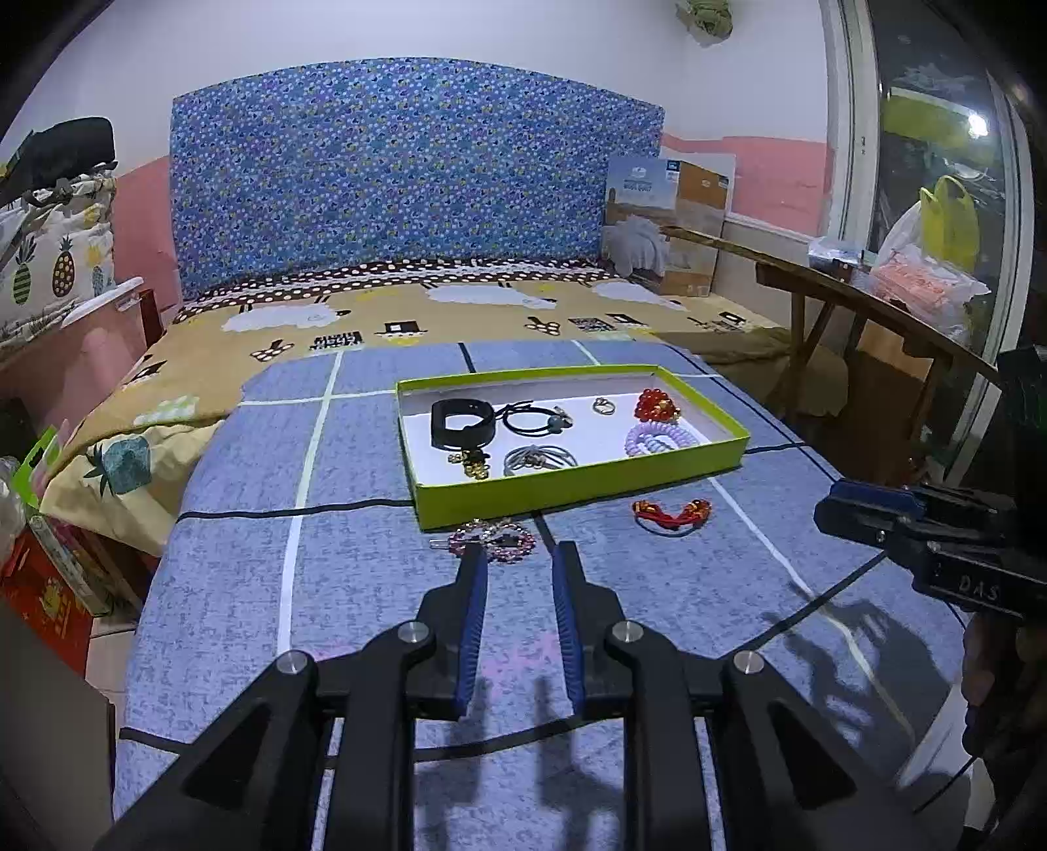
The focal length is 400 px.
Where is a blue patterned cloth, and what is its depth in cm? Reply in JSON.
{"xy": [336, 163], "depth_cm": 99.9}
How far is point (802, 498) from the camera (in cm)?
28.9
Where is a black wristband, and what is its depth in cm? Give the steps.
Pixel: (474, 435)
Edges: (431, 424), (495, 424)
Span in pixels = 495 - 431 = 64 px
Physical span ~ 4.9 cm
Distance from the camera = focal length * physical span / span in pixels = 400 * 4.9 / 64 = 30.6 cm
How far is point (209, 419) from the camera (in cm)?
43.8
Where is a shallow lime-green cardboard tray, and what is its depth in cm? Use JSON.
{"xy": [514, 495], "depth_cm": 24.5}
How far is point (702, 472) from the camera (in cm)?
30.3
